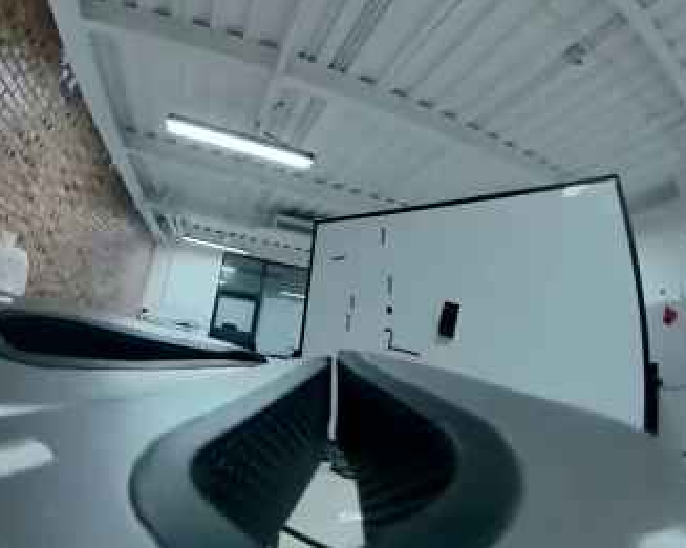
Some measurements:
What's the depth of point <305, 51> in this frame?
approximately 1.73 m
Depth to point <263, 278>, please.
approximately 4.83 m
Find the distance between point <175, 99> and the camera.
approximately 2.26 m
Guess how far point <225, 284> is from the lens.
approximately 4.61 m
